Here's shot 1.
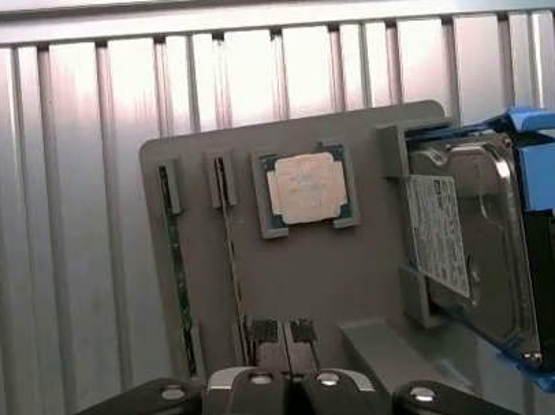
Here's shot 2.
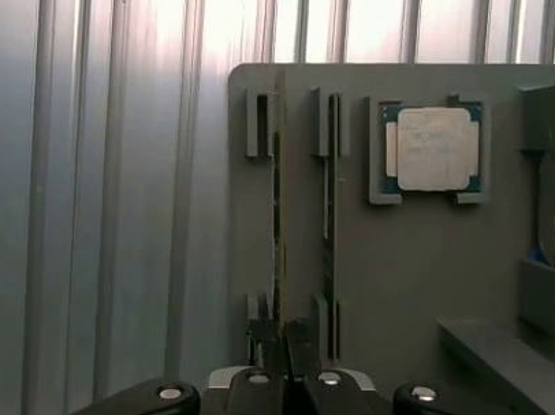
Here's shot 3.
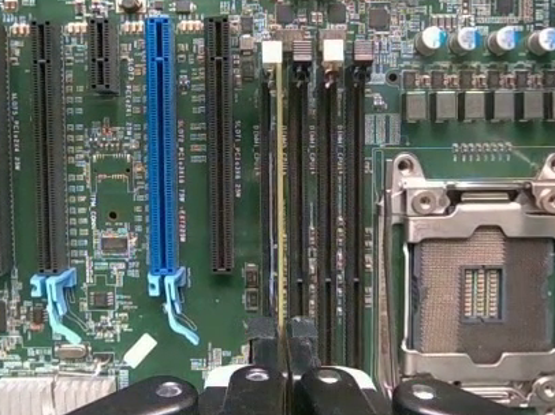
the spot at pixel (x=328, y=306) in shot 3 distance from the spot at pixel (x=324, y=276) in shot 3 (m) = 0.01
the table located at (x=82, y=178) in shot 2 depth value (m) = 0.29
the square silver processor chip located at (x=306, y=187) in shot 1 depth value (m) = 0.35
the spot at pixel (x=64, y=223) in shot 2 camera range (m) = 0.29
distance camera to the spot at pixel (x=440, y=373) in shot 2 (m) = 0.31
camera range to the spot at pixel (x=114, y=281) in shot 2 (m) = 0.30
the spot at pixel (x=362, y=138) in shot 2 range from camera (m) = 0.29
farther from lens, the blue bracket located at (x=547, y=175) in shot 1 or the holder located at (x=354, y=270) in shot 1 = holder
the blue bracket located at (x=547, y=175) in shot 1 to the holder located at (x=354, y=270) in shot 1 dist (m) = 0.17
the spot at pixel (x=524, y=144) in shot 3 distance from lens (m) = 0.20
